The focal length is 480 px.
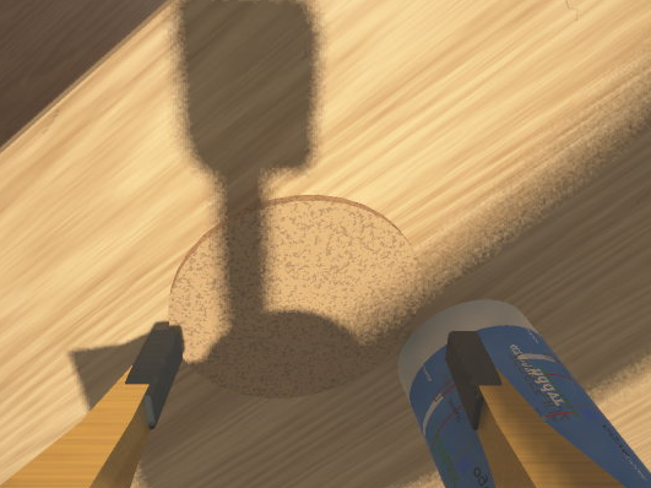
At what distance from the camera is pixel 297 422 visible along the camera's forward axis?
0.21m

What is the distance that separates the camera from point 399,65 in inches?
5.29

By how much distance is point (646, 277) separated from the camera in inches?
8.16

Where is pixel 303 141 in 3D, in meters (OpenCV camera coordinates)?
(-0.007, -0.030, 0.141)

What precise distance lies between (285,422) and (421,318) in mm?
76

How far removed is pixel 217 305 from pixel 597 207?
143mm

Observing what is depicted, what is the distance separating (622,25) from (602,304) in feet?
0.39

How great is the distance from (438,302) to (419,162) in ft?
0.21

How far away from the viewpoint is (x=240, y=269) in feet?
0.52

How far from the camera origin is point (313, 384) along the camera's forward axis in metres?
0.20

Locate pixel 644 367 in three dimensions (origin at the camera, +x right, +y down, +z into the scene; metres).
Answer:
(0.159, 0.061, 0.245)

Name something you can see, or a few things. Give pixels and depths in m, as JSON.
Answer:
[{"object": "coaster", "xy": [294, 296], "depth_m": 0.168}, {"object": "bottle", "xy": [533, 383], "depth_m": 0.160}]

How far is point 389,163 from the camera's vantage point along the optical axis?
0.15 m

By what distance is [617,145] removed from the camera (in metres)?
0.17

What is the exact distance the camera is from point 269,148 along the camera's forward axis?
0.461 feet
